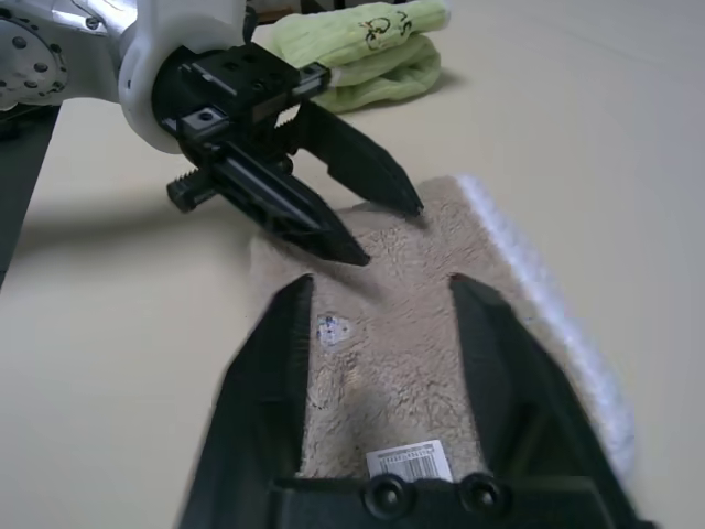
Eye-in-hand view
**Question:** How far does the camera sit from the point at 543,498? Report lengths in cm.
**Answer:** About 6.0 centimeters.

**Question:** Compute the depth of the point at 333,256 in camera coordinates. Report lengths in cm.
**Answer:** About 19.6 centimeters.

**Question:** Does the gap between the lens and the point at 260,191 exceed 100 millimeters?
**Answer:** Yes.

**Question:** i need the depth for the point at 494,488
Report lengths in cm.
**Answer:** About 6.2 centimeters.

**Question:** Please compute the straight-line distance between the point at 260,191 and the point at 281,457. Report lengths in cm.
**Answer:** About 13.3 centimeters.

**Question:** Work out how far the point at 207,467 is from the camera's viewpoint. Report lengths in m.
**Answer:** About 0.067 meters.

